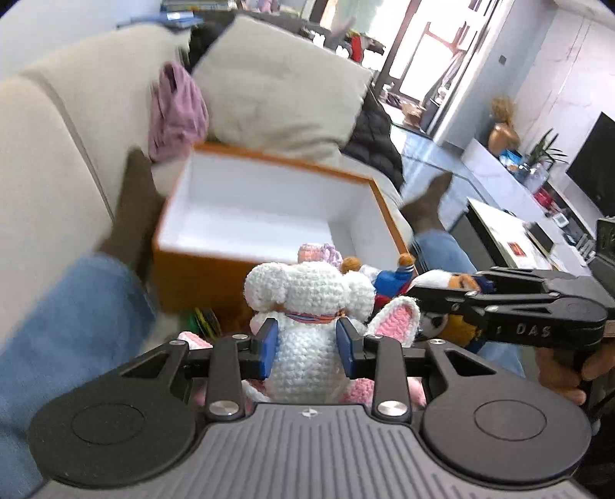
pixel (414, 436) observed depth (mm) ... 51
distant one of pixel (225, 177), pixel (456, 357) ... pixel (225, 177)
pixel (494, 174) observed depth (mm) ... 2225
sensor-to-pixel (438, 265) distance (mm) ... 501
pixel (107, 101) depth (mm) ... 337
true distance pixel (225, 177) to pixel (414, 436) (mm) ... 416
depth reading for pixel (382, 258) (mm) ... 420
